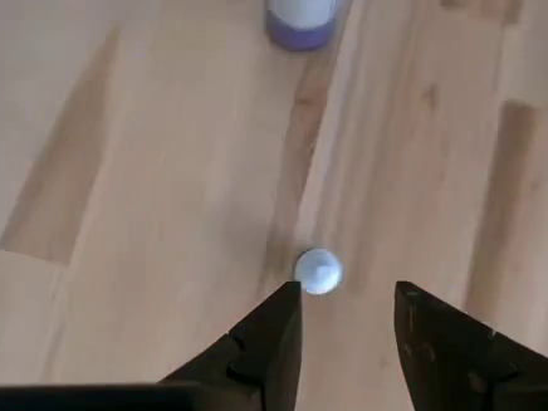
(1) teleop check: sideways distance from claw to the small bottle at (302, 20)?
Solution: 1.6 cm left.
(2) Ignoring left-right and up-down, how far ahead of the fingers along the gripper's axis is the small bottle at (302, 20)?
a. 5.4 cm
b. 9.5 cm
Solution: b
